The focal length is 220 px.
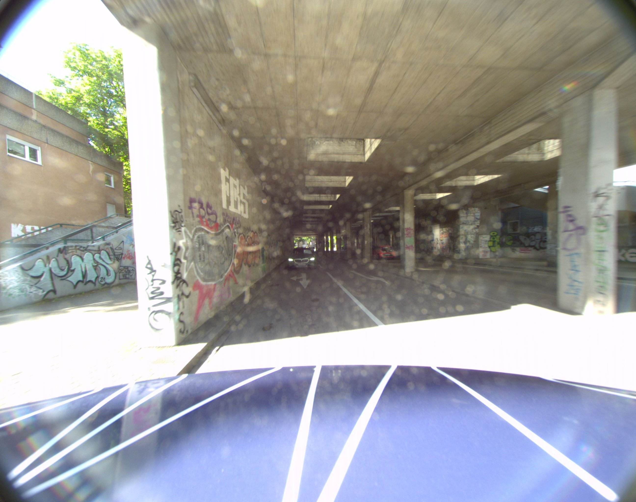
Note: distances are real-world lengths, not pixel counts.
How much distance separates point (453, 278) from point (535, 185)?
8088mm

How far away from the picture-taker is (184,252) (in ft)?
12.9

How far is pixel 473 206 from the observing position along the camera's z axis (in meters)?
17.5

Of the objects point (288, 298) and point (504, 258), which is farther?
point (504, 258)

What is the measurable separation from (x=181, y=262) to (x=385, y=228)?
114 ft

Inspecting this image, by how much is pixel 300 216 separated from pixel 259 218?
1306 centimetres

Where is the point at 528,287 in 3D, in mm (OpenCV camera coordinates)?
(7439, 1200, 7953)

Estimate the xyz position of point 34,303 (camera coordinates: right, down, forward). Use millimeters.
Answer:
(-7855, 1379, 6166)

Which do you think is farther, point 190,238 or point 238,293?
point 238,293

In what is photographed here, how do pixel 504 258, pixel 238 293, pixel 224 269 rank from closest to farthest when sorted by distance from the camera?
pixel 224 269
pixel 238 293
pixel 504 258

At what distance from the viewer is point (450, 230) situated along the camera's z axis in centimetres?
2025

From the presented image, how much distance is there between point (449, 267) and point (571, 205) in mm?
11828

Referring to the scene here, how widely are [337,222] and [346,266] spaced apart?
565 inches

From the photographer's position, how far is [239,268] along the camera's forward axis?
7245mm

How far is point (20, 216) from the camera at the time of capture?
1372 cm

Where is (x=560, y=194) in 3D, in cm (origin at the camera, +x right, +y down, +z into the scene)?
(463, -112, 428)

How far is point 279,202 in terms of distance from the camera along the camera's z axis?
16.1 metres

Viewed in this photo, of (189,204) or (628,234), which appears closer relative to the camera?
(189,204)

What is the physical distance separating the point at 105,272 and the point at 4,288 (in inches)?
113

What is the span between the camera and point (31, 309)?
6062 millimetres

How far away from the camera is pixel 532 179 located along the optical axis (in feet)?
38.7

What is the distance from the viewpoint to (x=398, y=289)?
8.36 m

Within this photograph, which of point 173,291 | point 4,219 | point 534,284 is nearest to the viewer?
point 173,291
